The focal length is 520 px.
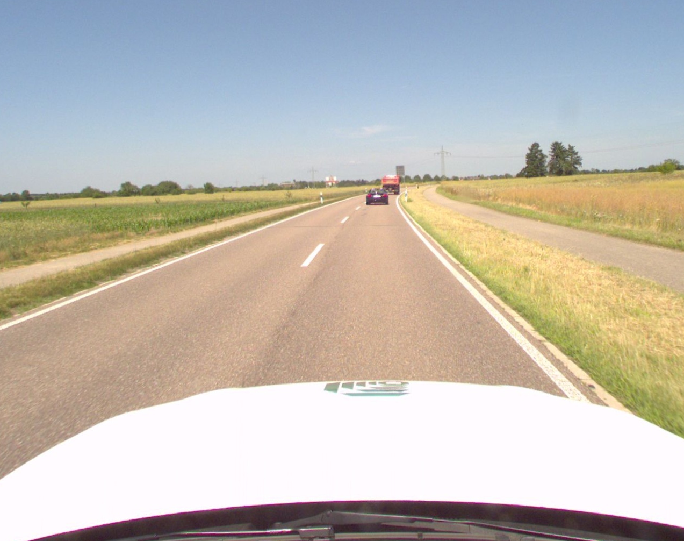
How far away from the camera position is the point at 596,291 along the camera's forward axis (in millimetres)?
7515

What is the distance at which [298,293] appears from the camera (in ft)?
25.2

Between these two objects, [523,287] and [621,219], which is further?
[621,219]

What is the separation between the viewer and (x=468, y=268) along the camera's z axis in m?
9.70

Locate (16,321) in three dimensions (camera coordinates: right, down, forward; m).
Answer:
(-3.85, 0.56, 6.50)

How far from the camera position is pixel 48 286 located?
850 centimetres

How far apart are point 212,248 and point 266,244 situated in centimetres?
149

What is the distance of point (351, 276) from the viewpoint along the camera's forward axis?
8.89 meters

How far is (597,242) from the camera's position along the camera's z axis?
1526 cm

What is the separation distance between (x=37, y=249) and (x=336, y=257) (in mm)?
13269

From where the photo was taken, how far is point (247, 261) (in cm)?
1107

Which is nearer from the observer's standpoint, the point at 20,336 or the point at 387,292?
the point at 20,336

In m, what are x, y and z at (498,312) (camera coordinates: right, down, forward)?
(1.89, 0.47, 6.36)

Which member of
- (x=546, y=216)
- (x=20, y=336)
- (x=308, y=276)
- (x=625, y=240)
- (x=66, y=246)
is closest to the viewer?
(x=20, y=336)

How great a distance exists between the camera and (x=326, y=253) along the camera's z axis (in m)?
12.0

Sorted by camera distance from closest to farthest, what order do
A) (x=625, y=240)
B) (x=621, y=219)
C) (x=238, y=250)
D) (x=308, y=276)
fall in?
(x=308, y=276) < (x=238, y=250) < (x=625, y=240) < (x=621, y=219)

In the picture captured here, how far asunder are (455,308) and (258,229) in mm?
13305

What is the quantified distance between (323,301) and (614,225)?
15354 mm

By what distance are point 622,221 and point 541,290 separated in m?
13.8

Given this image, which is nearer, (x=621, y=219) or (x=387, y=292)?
(x=387, y=292)

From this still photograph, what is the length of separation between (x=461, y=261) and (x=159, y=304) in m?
5.96

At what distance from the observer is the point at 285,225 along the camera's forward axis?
21.0 meters

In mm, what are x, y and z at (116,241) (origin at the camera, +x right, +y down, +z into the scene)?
(-9479, -1278, 22463)
